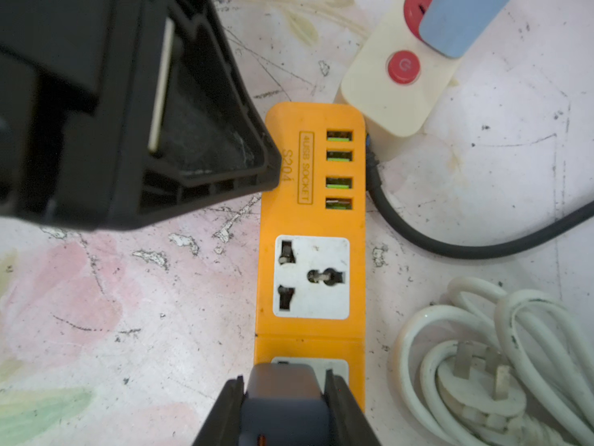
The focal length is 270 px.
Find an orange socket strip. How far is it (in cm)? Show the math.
Location: (312, 218)
Opposite edges: (259, 255), (364, 256)
Apparent size = √((364 − 259)² + (256 − 255)²) = 105 px
Actual size ≈ 4.8 cm
Distance from the camera = focal length × actual size / apparent size = 270 × 4.8 / 105 = 12.3 cm
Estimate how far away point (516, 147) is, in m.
0.166
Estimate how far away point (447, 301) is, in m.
0.154
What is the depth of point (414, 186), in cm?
16.1
